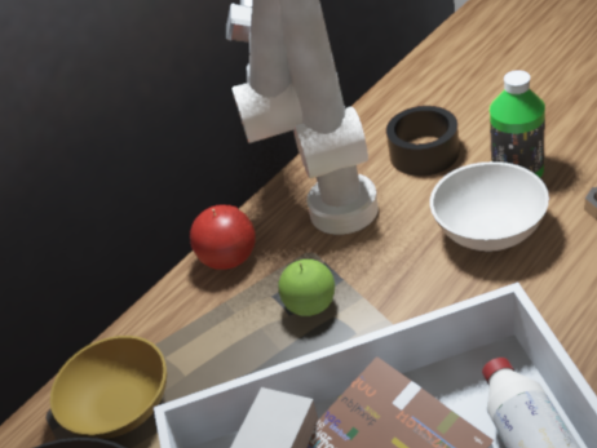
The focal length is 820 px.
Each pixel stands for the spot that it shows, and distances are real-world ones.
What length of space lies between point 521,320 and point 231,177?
30.25 inches

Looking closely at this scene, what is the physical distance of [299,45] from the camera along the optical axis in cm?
95.2

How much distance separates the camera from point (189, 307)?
1.035 metres

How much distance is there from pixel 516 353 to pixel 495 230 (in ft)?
0.631

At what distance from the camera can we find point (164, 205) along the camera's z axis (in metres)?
1.408

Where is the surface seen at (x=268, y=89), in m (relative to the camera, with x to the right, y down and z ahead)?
(-0.036, -0.161, 0.988)

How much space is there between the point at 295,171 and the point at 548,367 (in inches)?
19.76

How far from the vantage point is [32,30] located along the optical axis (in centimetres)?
110.8

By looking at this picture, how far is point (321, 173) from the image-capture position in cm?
102.2

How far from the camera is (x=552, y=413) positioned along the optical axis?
0.765 metres

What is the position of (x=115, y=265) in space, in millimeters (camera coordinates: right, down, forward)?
(-304, 69, 1365)

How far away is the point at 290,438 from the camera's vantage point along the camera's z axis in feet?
2.461

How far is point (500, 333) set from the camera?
2.947 feet

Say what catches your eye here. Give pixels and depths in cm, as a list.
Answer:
- bowl (109, 387): 95.8 cm
